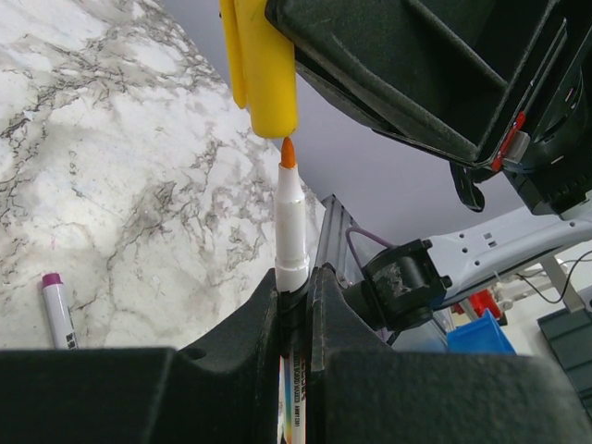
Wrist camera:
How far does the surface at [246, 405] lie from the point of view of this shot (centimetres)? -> 5.1 centimetres, roughly.
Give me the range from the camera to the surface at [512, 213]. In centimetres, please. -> 42.8 centimetres or so.
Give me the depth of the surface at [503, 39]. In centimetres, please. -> It's about 11.8 centimetres away.
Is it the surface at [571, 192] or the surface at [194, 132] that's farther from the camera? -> My answer is the surface at [194, 132].
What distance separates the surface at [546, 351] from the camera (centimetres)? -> Around 232.8 centimetres.
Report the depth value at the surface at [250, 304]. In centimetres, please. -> Depth: 10.5 centimetres.
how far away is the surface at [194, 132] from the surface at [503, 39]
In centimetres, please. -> It comes to 41.0 centimetres.
